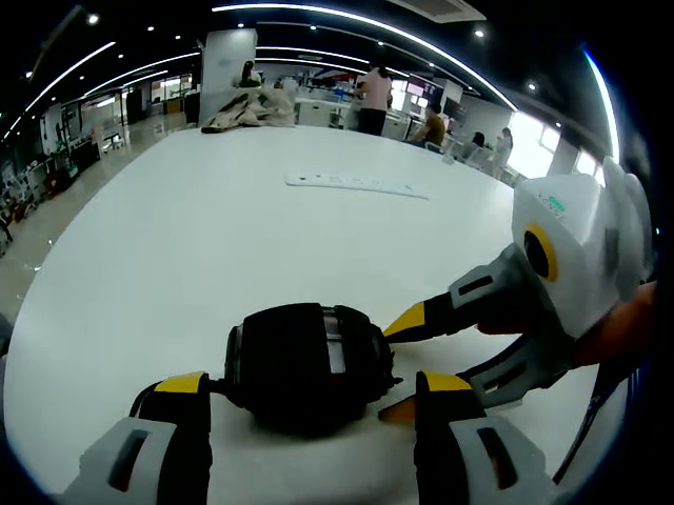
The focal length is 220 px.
What distance separates the point at (409, 411) from the camera? Roughly is fine. Write numbers in words.
Answer: Twelve centimetres
Quick one: depth of the point at (457, 264)? Roughly is fine. Write numbers in words.
Answer: Twenty-eight centimetres
the black tape measure at pixel (305, 363) further than 3 centimetres from cam
(Y/N)
Answer: Y
Pick the farther one: the point at (364, 109) or the point at (355, 205).
Answer: The point at (364, 109)
Guess how far the point at (482, 122) is from the lens. Roughly is fine. Write numbers in words.
Answer: Three hundred seventy-six centimetres
Can you estimate how far the black tape measure at pixel (305, 363) is from the point at (355, 205)? Roughly is fine. Write numbers in words.
Answer: Thirty centimetres
